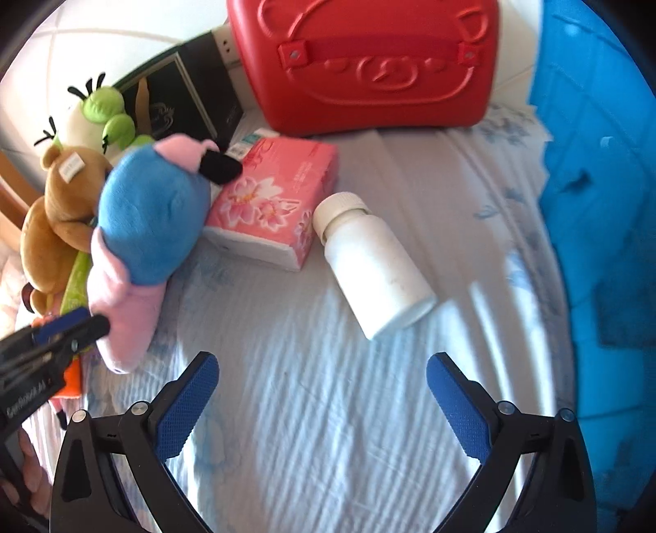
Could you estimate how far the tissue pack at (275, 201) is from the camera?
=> The depth is 18.5 cm.
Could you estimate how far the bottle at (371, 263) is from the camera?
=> The depth is 15.9 cm.
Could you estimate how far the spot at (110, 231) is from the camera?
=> The depth is 11.9 cm.
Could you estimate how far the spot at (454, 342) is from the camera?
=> The depth is 16.3 cm.
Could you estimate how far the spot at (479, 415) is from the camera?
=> The depth is 6.2 cm.
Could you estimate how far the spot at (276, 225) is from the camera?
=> The depth is 17.9 cm.
